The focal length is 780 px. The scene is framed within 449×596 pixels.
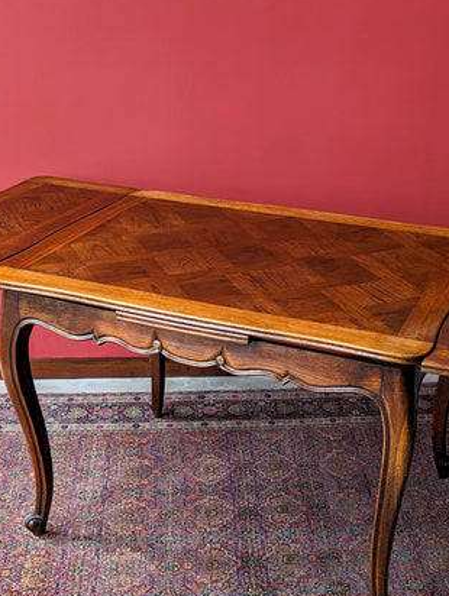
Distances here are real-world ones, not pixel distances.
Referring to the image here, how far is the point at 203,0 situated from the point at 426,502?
1.73m

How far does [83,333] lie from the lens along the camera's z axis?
1.82m

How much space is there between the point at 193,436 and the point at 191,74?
1.21m

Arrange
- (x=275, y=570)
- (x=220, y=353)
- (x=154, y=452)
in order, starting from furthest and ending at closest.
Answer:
(x=154, y=452) > (x=275, y=570) > (x=220, y=353)

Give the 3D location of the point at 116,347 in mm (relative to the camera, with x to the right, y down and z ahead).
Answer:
(-415, 196, 3017)

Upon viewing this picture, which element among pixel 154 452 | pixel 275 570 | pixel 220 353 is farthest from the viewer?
pixel 154 452

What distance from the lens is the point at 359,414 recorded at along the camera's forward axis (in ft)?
8.98

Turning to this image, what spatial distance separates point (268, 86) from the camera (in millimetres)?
2695

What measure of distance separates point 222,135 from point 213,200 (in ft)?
1.58

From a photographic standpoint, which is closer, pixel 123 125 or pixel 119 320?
pixel 119 320

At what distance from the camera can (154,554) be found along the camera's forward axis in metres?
2.09

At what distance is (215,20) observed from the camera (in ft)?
8.61

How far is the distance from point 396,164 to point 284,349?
53.4 inches

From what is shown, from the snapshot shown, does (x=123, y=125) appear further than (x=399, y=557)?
Yes

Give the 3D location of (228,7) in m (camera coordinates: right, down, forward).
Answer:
(0.01, -0.92, 2.61)

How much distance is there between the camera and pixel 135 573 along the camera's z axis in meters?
2.03

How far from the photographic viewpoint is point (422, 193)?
2.79 metres

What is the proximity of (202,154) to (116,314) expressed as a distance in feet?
3.87

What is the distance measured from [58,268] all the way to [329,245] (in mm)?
684

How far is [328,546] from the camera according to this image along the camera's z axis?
2112 mm

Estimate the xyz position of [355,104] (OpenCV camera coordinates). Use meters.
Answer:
(0.44, -0.65, 2.70)

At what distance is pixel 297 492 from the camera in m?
2.33
